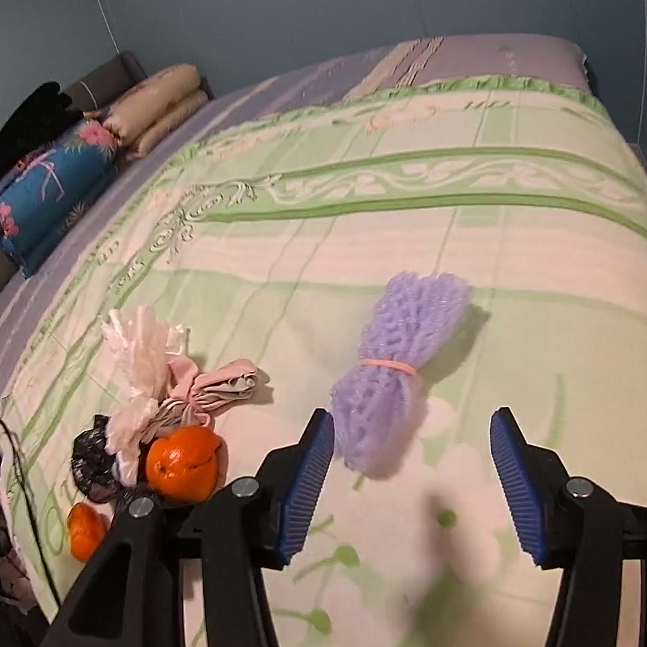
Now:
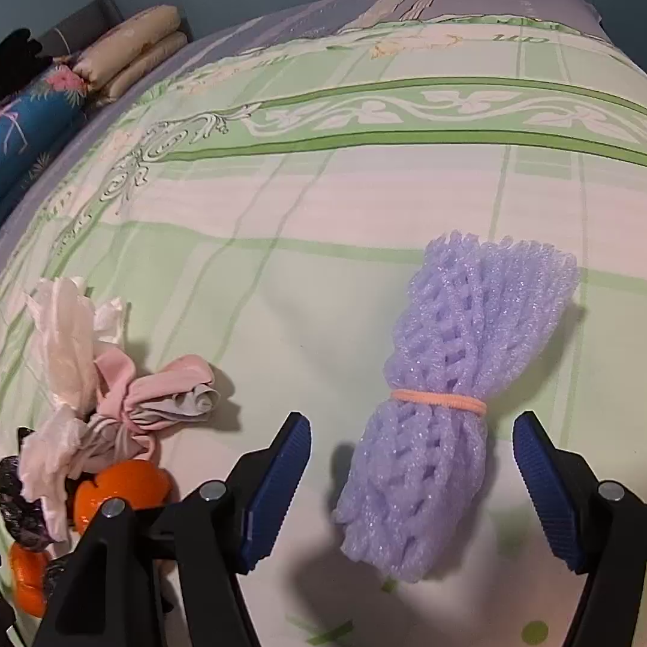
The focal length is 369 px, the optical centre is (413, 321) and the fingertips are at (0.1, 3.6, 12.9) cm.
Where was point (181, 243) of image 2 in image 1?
[227, 286]
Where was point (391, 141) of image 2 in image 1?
[377, 209]
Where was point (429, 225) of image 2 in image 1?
[395, 267]
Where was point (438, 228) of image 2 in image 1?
[397, 269]
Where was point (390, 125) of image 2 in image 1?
[377, 195]
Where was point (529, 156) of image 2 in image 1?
[470, 212]
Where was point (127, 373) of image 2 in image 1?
[192, 371]
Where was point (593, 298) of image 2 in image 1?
[497, 306]
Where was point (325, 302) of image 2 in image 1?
[330, 323]
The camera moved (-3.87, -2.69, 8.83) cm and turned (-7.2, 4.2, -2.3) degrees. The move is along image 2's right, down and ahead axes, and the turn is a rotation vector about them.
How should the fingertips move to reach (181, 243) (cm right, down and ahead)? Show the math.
Same point in image 1: (227, 286)
Lens distortion: too large to triangulate
Estimated depth ≈ 22.7 cm
Right of the camera ≈ -17.0 cm
Down from the camera ≈ -5.7 cm
From the fingertips = (right, down, depth) - fingertips = (-17.0, -5.7, 22.7) - (0.1, 3.6, 12.9) = (-17.1, -9.3, 9.8) cm
Would closing now pinch that exact spot? no
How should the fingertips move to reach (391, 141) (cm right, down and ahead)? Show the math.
Same point in image 1: (377, 209)
Lens distortion: large, but it has little effect on this depth
With the camera's turn undone = (377, 209) rotated by (7.2, -4.2, 2.3) degrees = (353, 153)
Disparity in x = 353 - 391 = -38 px
Pixels from centre = 353 - 413 = -60 px
Depth = (focal length × move right - pixels from centre × move ahead) / disparity = (369 × (-3.87) - (-60) × 8.83) / (-38) = (-1428.03 - (-529.8)) / (-38) = -898.23 / (-38) = 23.6 cm
Right of the camera ≈ -1.6 cm
Down from the camera ≈ -12.5 cm
From the fingertips = (right, down, depth) - fingertips = (-1.6, -12.5, 23.6) - (0.1, 3.6, 12.9) = (-1.7, -16.1, 10.7) cm
Would closing now pinch that exact spot? no
